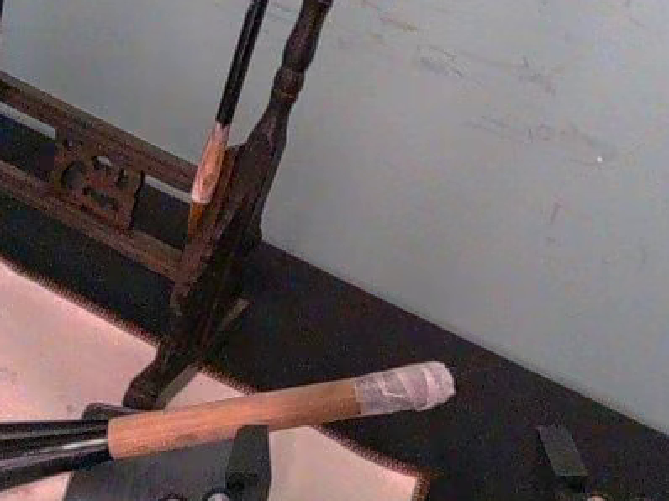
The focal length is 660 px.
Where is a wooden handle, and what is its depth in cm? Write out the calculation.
Location: (419, 387)
Opposite edges: (107, 442), (453, 380)
Size in pixels = √((453 − 107)² + (442 − 380)²) = 352 px
Actual size ≈ 11.5 cm
Distance = focal length × actual size / size in pixels = 660 × 11.5 / 352 = 21.6 cm
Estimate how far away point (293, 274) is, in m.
0.465
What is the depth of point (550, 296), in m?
0.453
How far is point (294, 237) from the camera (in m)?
0.489
